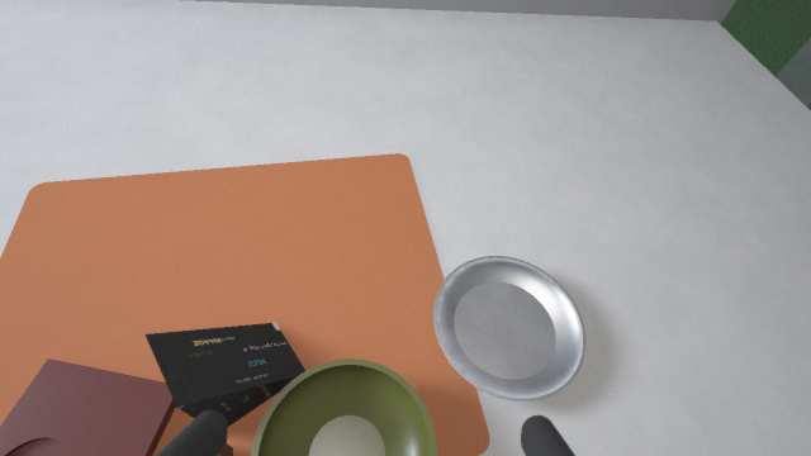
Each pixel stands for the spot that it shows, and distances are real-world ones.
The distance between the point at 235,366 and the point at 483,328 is 20.4 centimetres.
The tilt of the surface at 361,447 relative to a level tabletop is 0°.
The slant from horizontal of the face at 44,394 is 0°.
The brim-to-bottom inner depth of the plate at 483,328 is 1.4 centimetres.
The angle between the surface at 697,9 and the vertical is 0°.
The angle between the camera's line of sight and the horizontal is 53°.
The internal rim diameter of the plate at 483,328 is 12.8 centimetres.
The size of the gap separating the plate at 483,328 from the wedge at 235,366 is 10.9 centimetres.
